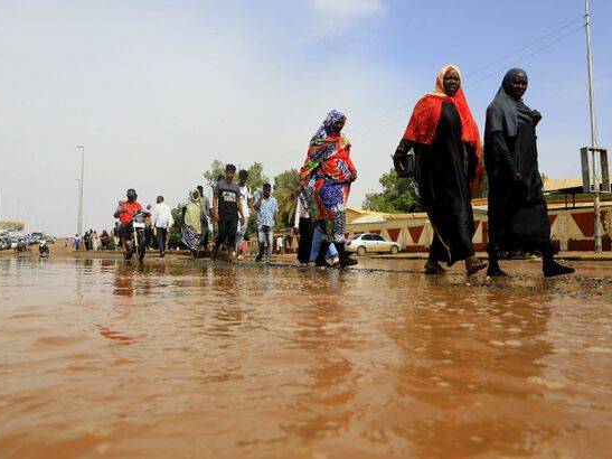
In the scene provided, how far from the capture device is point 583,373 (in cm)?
116

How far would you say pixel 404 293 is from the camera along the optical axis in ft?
9.54

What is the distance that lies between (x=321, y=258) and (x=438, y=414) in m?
6.12

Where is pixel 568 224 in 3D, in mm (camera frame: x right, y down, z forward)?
(7837, -150, 16200)

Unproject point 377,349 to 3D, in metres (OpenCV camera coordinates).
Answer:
(0.18, 0.31, 1.41)

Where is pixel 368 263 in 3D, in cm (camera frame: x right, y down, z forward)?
(112, 61, 986)

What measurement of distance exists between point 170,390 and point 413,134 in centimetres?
418

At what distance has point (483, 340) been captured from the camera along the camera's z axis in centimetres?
153

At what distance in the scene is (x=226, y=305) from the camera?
96.4 inches

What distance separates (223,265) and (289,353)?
5.87 meters

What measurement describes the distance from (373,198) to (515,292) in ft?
181

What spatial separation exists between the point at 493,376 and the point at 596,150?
13316mm

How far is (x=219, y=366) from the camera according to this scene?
1245 millimetres

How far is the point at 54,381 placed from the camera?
114cm

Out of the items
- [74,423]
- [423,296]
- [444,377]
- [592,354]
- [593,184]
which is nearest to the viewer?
[74,423]

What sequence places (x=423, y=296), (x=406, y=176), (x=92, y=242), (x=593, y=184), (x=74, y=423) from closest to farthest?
(x=74, y=423), (x=423, y=296), (x=406, y=176), (x=593, y=184), (x=92, y=242)

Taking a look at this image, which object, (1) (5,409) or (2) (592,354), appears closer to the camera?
(1) (5,409)

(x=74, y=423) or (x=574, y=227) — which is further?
(x=574, y=227)

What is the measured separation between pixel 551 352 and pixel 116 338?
1187 millimetres

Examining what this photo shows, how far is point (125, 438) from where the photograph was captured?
2.63 feet

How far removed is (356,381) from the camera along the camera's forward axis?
1.10 meters

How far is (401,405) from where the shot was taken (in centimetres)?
93

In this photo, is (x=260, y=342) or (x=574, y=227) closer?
(x=260, y=342)
